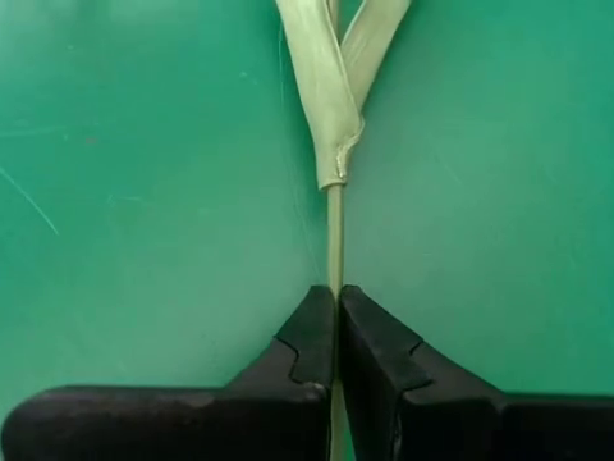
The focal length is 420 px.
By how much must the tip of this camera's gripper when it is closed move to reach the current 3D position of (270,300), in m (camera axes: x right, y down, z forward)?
(-0.014, 0.000, 0.007)

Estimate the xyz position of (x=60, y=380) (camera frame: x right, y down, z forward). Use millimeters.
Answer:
(-64, 39, 104)

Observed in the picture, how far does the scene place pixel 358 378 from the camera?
0.247 feet

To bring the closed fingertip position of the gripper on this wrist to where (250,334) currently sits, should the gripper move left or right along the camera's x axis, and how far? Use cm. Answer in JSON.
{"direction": "left", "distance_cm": 2.0}

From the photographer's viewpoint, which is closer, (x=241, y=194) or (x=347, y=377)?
(x=347, y=377)

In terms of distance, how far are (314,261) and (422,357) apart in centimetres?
5.8

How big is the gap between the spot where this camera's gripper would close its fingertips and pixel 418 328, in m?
0.03

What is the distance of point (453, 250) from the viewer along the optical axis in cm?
12.9

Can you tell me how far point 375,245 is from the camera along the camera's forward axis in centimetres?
12.7

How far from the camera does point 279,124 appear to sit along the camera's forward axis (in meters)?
0.13

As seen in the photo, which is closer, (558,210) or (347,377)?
(347,377)

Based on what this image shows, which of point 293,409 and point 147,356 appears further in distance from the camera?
point 147,356

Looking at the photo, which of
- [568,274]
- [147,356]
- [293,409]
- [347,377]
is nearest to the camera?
[293,409]

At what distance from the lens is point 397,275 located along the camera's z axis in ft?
0.41

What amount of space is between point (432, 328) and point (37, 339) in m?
0.11

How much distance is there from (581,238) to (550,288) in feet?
0.07

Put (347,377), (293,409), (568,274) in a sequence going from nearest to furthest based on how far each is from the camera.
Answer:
(293,409) → (347,377) → (568,274)

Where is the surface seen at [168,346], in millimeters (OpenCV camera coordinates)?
(-38, 31, 110)

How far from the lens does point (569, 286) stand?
13.0 centimetres

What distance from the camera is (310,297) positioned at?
0.314 feet

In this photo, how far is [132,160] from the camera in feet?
0.41

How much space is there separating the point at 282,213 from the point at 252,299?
2.7 centimetres

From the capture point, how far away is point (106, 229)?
0.388ft

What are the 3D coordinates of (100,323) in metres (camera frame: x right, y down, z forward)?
(-0.057, 0.025, 0.110)

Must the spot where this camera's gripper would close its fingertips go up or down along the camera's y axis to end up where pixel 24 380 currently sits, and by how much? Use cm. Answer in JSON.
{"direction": "down", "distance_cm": 1.9}

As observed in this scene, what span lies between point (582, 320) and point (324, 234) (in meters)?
0.08
